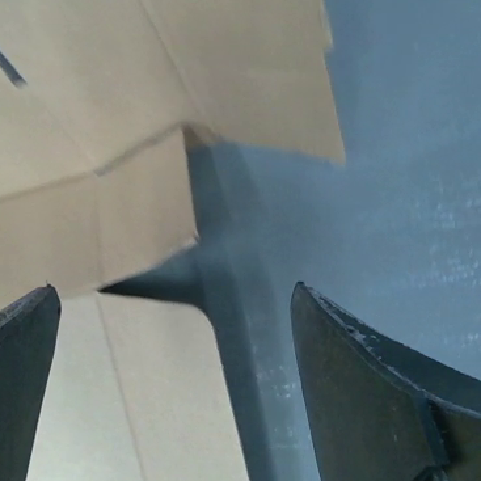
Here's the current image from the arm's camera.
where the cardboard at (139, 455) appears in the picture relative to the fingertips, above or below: below
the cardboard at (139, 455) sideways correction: 20 millimetres left
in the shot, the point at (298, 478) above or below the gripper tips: below
